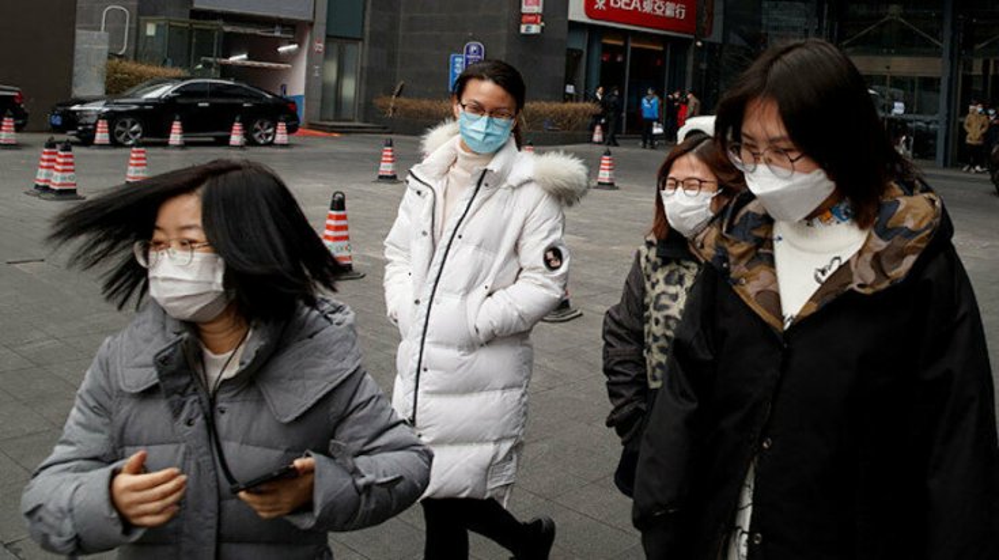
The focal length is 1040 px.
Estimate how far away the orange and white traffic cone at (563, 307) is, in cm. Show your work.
Opposite edges: (568, 290), (541, 320)
Physical span: about 33.7 cm
Span in pixels = sqrt((568 - 541)^2 + (320 - 290)^2) = 40 px
Distance = focal length * physical span / span in pixels = 1040 * 33.7 / 40 = 876.2 cm
